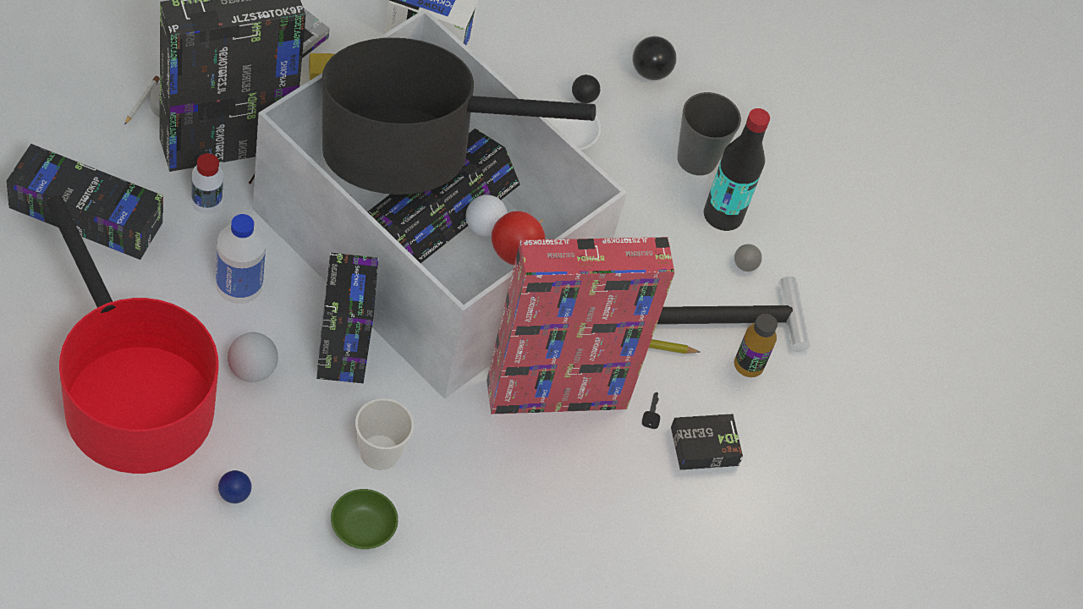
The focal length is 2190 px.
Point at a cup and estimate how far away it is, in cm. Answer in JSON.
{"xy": [382, 432], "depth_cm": 290.8}
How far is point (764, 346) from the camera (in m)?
2.99
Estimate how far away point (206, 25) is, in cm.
287.2
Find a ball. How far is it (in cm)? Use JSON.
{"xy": [585, 89], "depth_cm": 324.6}
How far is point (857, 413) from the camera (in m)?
3.05
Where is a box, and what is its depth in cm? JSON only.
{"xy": [86, 200], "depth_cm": 297.5}
